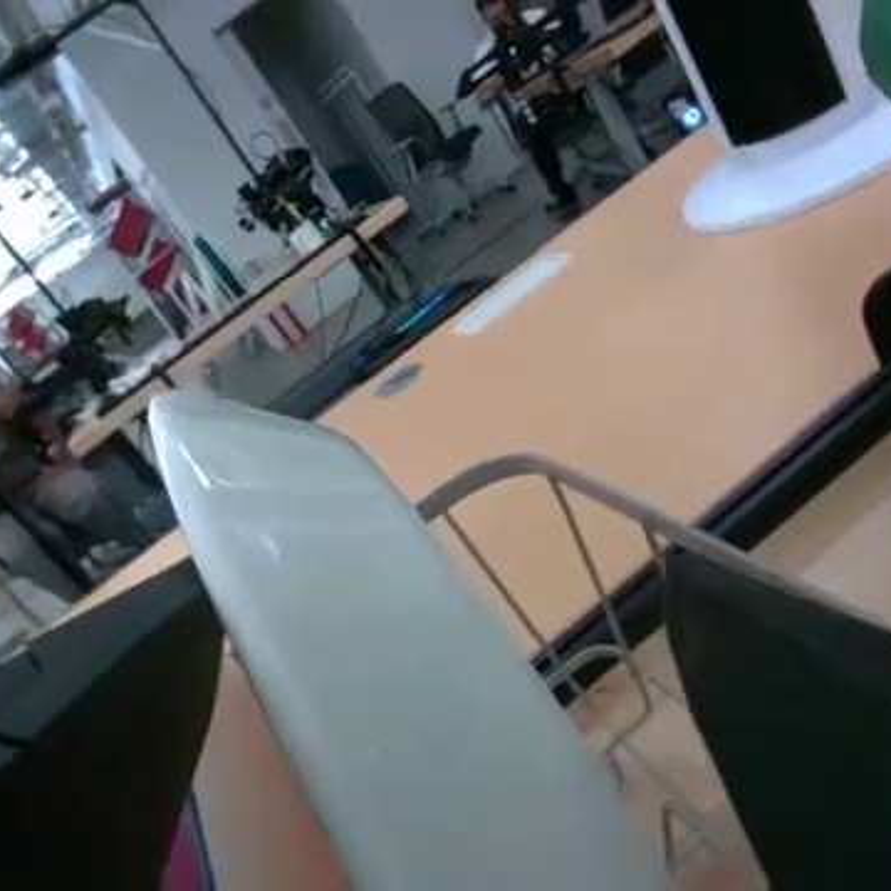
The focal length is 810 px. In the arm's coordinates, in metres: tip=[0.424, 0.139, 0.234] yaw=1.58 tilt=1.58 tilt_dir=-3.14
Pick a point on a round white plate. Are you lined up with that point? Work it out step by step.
Round white plate: at (370, 647)
Spot straight below the gripper: (451, 593)
Error right in the image ≈ -0.009 m
Error up in the image ≈ -0.014 m
Image right, in the arm's axes = (cos(yaw), sin(yaw)) = (cos(1.58), sin(1.58)) = (-0.009, 1.000)
Image up, in the arm's axes = (-sin(yaw), cos(yaw)) = (-1.000, -0.009)
Move = error right * image right + error up * image up = -0.009 * (-0.009, 1.000) + (-0.014) * (-1.000, -0.009) = (0.014, -0.009) m
Goal = tip + move = (0.424, 0.139) + (0.014, -0.009) = (0.438, 0.130) m
Length of the move = sqrt(0.014^2 + (-0.009)^2) = 0.017 m
Lined up (within 0.02 m)? 0.017 < 0.02, so yes
